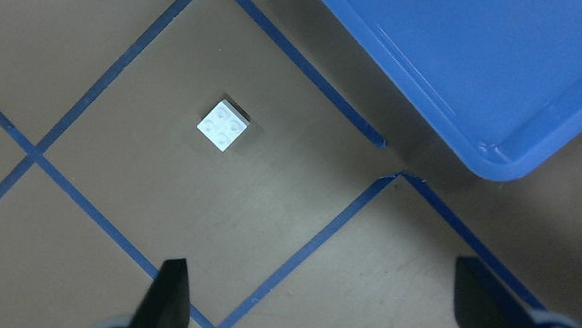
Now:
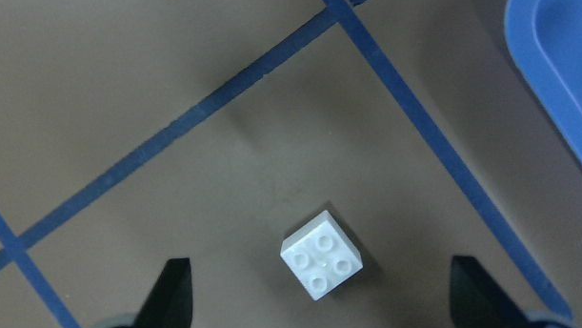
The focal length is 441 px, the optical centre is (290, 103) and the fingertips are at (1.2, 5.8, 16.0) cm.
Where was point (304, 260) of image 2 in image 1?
[211, 127]
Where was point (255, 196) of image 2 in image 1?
[180, 96]
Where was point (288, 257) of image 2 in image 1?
[201, 127]
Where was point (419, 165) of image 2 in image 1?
[277, 62]
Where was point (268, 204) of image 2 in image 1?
[188, 100]
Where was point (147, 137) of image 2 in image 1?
[106, 69]
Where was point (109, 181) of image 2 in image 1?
[87, 101]
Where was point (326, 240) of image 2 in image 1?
[222, 113]
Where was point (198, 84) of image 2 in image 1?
[132, 30]
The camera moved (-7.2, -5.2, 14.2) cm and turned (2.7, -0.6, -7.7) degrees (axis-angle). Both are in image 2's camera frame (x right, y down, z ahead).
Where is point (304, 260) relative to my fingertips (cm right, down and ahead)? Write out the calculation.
Match in image 1: (211, 127)
Lens distortion: small
With the camera's turn undone = (211, 127) rotated by (-2.7, 0.6, 7.7) degrees = (212, 137)
Shift in y = 137 - 260 = -123 px
Pixels from centre = 137 - 103 = 34 px
Depth = (focal length × move down - pixels from centre × move ahead) / shift = (441 × (-5.2) - 34 × 14.2) / (-123) = (-2293.2 - 482.8) / (-123) = -2776 / (-123) = 22.6 cm
Right of the camera = (x - centre x) × depth / focal length = (304 - 290) × 22.6 / 441 = 0.7 cm
Down from the camera = (y - centre y) × depth / focal length = (260 - 103) × 22.6 / 441 = 8.0 cm
From the fingertips = (right, down, depth) - fingertips = (0.7, 8.0, 22.6) - (1.2, 5.8, 16.0) = (-0.5, 2.2, 6.6) cm
Would closing now pinch that exact spot? no
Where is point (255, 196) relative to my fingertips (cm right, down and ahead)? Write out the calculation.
Match in image 1: (180, 96)
Lens distortion: small
With the camera's turn undone = (180, 96) rotated by (-2.7, 0.6, 7.7) degrees = (185, 102)
Shift in y = 102 - 196 = -94 px
Pixels from centre = 102 - 103 = -1 px
Depth = (focal length × move down - pixels from centre × move ahead) / shift = (441 × (-5.2) - (-1) × 14.2) / (-94) = (-2293.2 - (-14.2)) / (-94) = -2279 / (-94) = 24.2 cm
Right of the camera = (x - centre x) × depth / focal length = (255 - 290) × 24.2 / 441 = -1.9 cm
Down from the camera = (y - centre y) × depth / focal length = (196 - 103) × 24.2 / 441 = 5.1 cm
From the fingertips = (right, down, depth) - fingertips = (-1.9, 5.1, 24.2) - (1.2, 5.8, 16.0) = (-3.1, -0.7, 8.2) cm
Would closing now pinch that exact spot? no
